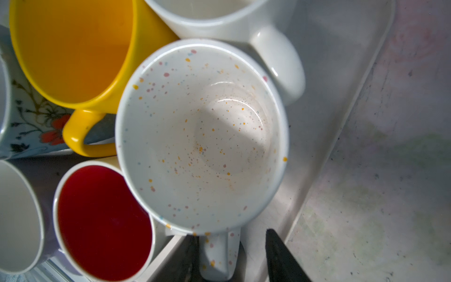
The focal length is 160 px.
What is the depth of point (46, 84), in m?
0.089
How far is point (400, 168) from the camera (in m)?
0.144
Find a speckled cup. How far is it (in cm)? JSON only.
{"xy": [218, 118], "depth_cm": 14.5}
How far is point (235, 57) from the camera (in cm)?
7.0
